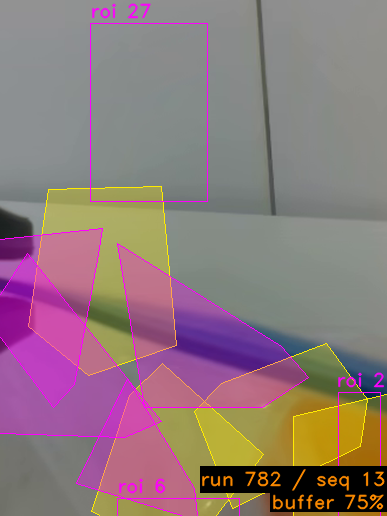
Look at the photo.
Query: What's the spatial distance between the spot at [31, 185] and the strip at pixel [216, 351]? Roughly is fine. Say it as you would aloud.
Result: sixteen centimetres
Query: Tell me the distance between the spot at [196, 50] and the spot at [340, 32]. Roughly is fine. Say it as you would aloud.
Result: eight centimetres
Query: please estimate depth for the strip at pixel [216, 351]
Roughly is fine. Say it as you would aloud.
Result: twenty-seven centimetres
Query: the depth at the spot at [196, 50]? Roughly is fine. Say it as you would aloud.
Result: thirty-five centimetres
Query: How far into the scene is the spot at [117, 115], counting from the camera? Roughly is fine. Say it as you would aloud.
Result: thirty-five centimetres
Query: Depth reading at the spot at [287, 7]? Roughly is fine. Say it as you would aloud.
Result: thirty-four centimetres
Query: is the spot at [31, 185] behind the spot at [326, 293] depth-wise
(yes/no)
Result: yes
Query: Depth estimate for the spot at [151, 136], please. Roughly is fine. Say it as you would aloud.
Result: thirty-four centimetres
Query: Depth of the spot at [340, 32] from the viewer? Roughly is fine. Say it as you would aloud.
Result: thirty-three centimetres
